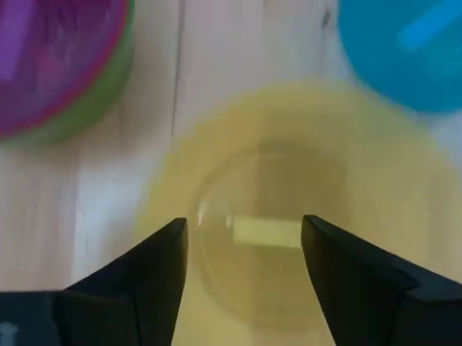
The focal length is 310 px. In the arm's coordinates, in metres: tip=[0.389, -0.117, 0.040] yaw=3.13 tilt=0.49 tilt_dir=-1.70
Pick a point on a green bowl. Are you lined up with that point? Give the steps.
Green bowl: at (111, 91)
Going straight down, the gripper lands at: (230, 227)
Error right in the picture ≈ -0.058 m
Error up in the picture ≈ 0.065 m
Picture right, in the arm's axes = (cos(yaw), sin(yaw)) = (cos(3.13), sin(3.13)) = (-1.000, 0.012)
Picture up, in the arm's axes = (-sin(yaw), cos(yaw)) = (-0.012, -1.000)
Move = error right * picture right + error up * picture up = -0.058 * (-1.000, 0.012) + 0.065 * (-0.012, -1.000) = (0.057, -0.066) m
Target = tip + move = (0.389, -0.117) + (0.057, -0.066) = (0.446, -0.183) m
Length of the move = sqrt(0.057^2 + (-0.066)^2) = 0.087 m
Lined up (within 0.02 m)? 0.087 >= 0.02, so no
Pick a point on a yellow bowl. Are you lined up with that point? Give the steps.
Yellow bowl: at (366, 192)
Going straight down, the gripper lands at: (230, 227)
Error right in the picture ≈ 0.069 m
Error up in the picture ≈ 0.017 m
Picture right, in the arm's axes = (cos(yaw), sin(yaw)) = (cos(3.13), sin(3.13)) = (-1.000, 0.012)
Picture up, in the arm's axes = (-sin(yaw), cos(yaw)) = (-0.012, -1.000)
Move = error right * picture right + error up * picture up = 0.069 * (-1.000, 0.012) + 0.017 * (-0.012, -1.000) = (-0.069, -0.016) m
Target = tip + move = (0.389, -0.117) + (-0.069, -0.016) = (0.320, -0.133) m
Length of the move = sqrt((-0.069)^2 + (-0.016)^2) = 0.071 m
Lined up (within 0.02 m)? 0.071 >= 0.02, so no
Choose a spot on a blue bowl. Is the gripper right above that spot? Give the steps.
Blue bowl: at (423, 42)
Going straight down, the gripper lands at: (230, 227)
Error right in the picture ≈ 0.104 m
Error up in the picture ≈ 0.097 m
Picture right, in the arm's axes = (cos(yaw), sin(yaw)) = (cos(3.13), sin(3.13)) = (-1.000, 0.012)
Picture up, in the arm's axes = (-sin(yaw), cos(yaw)) = (-0.012, -1.000)
Move = error right * picture right + error up * picture up = 0.104 * (-1.000, 0.012) + 0.097 * (-0.012, -1.000) = (-0.105, -0.096) m
Target = tip + move = (0.389, -0.117) + (-0.105, -0.096) = (0.284, -0.213) m
Length of the move = sqrt((-0.105)^2 + (-0.096)^2) = 0.142 m
Lined up (within 0.02 m)? 0.142 >= 0.02, so no
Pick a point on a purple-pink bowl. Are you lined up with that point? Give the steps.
Purple-pink bowl: at (0, 67)
Going straight down, the gripper lands at: (230, 227)
Error right in the picture ≈ -0.102 m
Error up in the picture ≈ 0.069 m
Picture right, in the arm's axes = (cos(yaw), sin(yaw)) = (cos(3.13), sin(3.13)) = (-1.000, 0.012)
Picture up, in the arm's axes = (-sin(yaw), cos(yaw)) = (-0.012, -1.000)
Move = error right * picture right + error up * picture up = -0.102 * (-1.000, 0.012) + 0.069 * (-0.012, -1.000) = (0.101, -0.070) m
Target = tip + move = (0.389, -0.117) + (0.101, -0.070) = (0.490, -0.187) m
Length of the move = sqrt(0.101^2 + (-0.070)^2) = 0.123 m
Lined up (within 0.02 m)? 0.123 >= 0.02, so no
